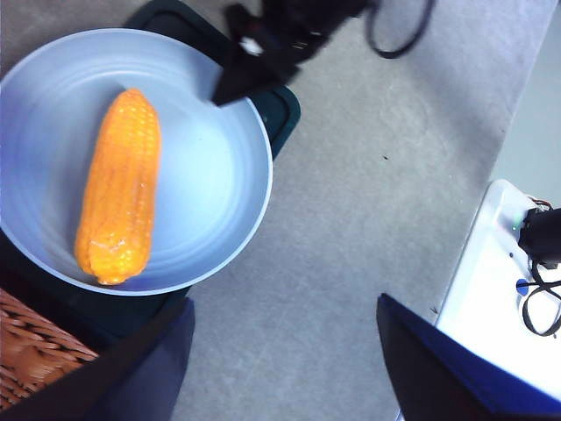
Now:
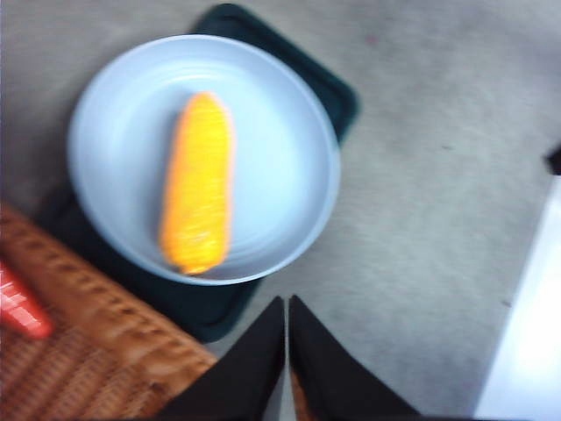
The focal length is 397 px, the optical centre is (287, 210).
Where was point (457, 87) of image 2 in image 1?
[397, 98]
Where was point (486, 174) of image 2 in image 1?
[421, 184]
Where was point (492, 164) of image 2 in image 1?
[427, 175]
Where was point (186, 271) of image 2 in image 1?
[103, 281]
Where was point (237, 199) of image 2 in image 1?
[167, 203]
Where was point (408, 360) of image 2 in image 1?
[338, 367]
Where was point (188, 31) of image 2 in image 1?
[123, 24]
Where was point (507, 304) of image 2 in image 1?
[436, 311]
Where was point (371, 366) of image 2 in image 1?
[300, 374]
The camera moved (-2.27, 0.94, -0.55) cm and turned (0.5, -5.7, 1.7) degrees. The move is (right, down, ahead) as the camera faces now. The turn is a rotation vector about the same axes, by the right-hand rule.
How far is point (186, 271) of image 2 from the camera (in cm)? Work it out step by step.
Same point in image 1: (103, 281)
Lens distortion: small
Corrected for the turn = (103, 281) rotated by (-0.5, 5.7, -1.7) degrees = (151, 286)
Parallax in x = 151 - 186 = -35 px
Pixels from centre = 151 - 287 = -136 px
Depth = (focal length × move right - pixels from centre × move ahead) / parallax = (397 × (-2.27) - (-136) × (-0.55)) / (-35) = (-901.19 - 74.8) / (-35) = -975.99 / (-35) = 27.9 cm
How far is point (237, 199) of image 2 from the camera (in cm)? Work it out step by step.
Same point in image 1: (167, 203)
Lens distortion: small
Corrected for the turn = (167, 203) rotated by (-0.5, 5.7, -1.7) degrees = (209, 209)
Parallax in x = 209 - 237 = -28 px
Pixels from centre = 209 - 287 = -78 px
Depth = (focal length × move right - pixels from centre × move ahead) / parallax = (397 × (-2.27) - (-78) × (-0.55)) / (-28) = (-901.19 - 42.9) / (-28) = -944.09 / (-28) = 33.7 cm
